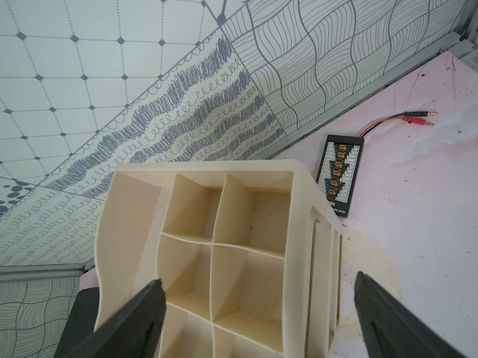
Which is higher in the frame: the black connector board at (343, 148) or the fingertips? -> In the frame, the black connector board at (343, 148) appears higher than the fingertips.
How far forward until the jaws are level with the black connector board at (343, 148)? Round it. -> About 12 inches, forward only.
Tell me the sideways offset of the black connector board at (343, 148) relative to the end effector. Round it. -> Probably 6 inches to the right.
